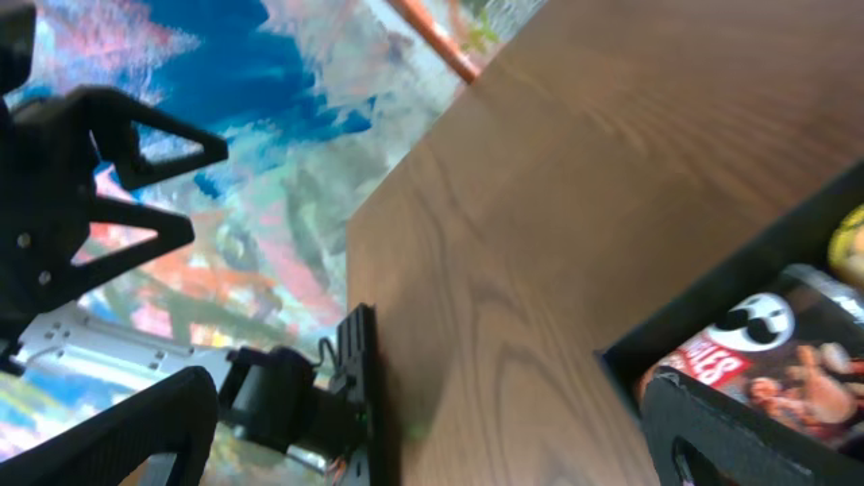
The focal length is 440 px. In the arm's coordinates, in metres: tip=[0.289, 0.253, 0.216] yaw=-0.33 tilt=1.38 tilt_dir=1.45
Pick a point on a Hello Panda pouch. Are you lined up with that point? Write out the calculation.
Hello Panda pouch: pixel (778, 353)
Spot straight below the gripper: below the picture
Offset right in the picture ≈ 0.051 m
Offset up in the picture ≈ 0.065 m
Picture right, in the arm's axes = (cos(yaw), sin(yaw)) = (cos(-0.33), sin(-0.33)) = (0.946, -0.324)
Picture up, in the arm's axes = (-sin(yaw), cos(yaw)) = (0.324, 0.946)
Move = offset right × picture right + offset up × picture up = 0.051 × (0.946, -0.324) + 0.065 × (0.324, 0.946) = (0.069, 0.045) m
Target = tip + move = (0.289, 0.253) + (0.069, 0.045) = (0.358, 0.298) m
Length of the move = √(0.069² + 0.045²) = 0.082 m
Lined up (within 0.02 m)? 0.082 ≥ 0.02, so no
